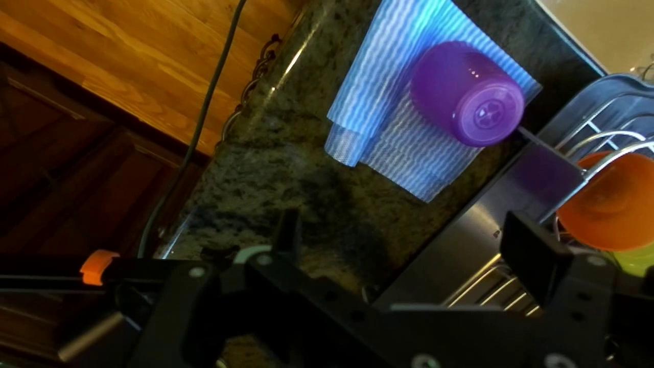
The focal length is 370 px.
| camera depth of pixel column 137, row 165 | 1133mm |
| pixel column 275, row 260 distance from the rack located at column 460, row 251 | 269mm |
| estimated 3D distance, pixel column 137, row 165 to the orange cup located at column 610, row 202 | 1156mm |
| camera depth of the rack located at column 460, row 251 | 344mm |
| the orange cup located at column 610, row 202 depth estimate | 324mm |
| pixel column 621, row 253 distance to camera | 365mm |
